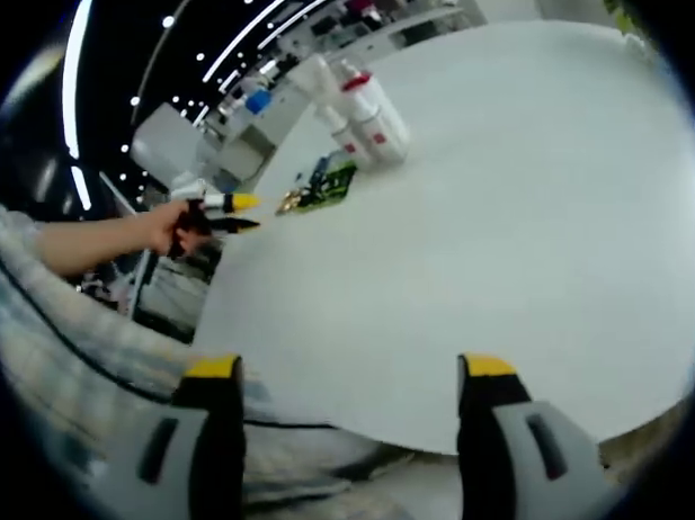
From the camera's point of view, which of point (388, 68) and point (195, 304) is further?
point (195, 304)

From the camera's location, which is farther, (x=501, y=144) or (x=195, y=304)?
(x=195, y=304)

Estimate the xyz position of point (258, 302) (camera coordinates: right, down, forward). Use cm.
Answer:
(-13.6, 6.5, 33.8)

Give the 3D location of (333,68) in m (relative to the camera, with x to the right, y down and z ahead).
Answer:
(-0.018, -0.238, 0.221)

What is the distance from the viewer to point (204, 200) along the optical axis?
1.164 feet

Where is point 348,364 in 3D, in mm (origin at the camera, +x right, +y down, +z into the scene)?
(1, 96, 203)

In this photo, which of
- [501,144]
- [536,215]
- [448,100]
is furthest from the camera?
[448,100]

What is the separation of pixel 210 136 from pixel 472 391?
4.58 m

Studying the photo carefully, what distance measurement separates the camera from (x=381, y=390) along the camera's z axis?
0.567ft

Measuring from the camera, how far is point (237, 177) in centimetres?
339.2

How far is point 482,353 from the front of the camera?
14.1cm

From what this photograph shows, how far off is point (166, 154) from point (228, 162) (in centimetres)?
138.4

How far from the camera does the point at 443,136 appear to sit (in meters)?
0.27

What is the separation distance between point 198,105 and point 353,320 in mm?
5814

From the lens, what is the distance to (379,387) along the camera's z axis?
0.17 metres

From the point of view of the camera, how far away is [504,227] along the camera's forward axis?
6.83 inches

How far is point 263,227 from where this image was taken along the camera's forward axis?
45.7 centimetres

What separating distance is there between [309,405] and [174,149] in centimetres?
466.4

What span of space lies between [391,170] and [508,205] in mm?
169

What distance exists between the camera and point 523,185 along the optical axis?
17.5cm

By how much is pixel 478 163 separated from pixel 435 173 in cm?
5.4

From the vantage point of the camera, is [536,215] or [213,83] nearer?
[536,215]

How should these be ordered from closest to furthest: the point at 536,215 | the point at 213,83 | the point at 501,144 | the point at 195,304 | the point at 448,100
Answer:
the point at 536,215 → the point at 501,144 → the point at 448,100 → the point at 195,304 → the point at 213,83
